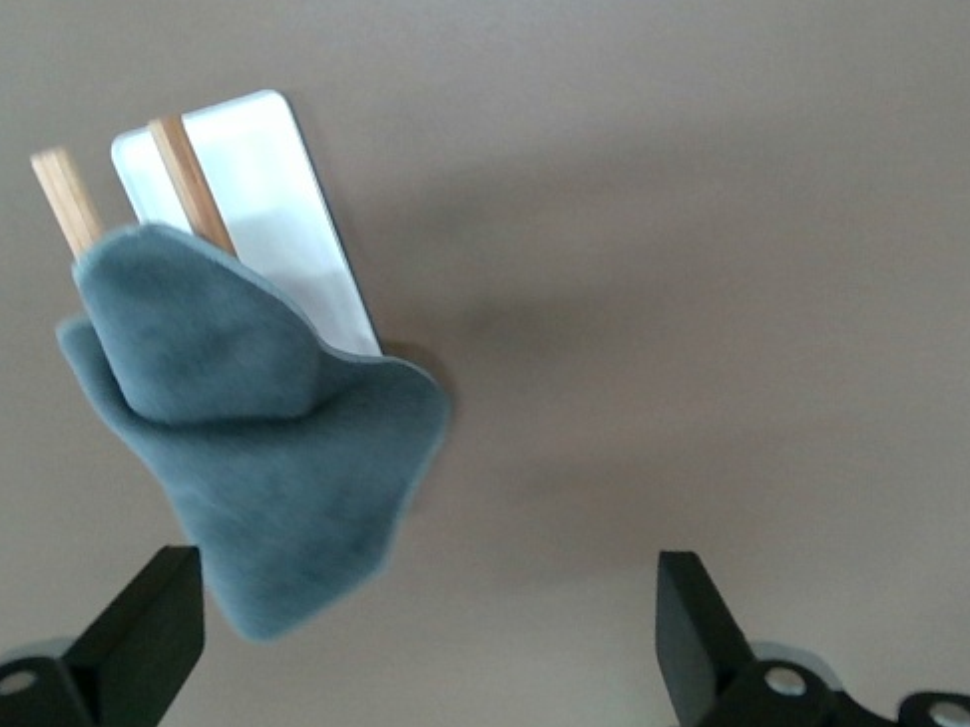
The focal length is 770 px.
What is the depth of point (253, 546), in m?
0.356
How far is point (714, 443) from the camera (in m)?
0.495
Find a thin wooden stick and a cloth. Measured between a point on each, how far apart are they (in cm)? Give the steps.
Thin wooden stick: pixel (168, 130), depth ≈ 33.5 cm
Cloth: pixel (287, 445), depth ≈ 35.5 cm
Difference across the image ≈ 14.9 cm
Depth difference = 35.5 - 33.5 = 2.0 cm
Total distance = √(difference across the image² + depth difference²) = √(14.9² + 2.0²) = 15.0 cm
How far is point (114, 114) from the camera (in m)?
0.438
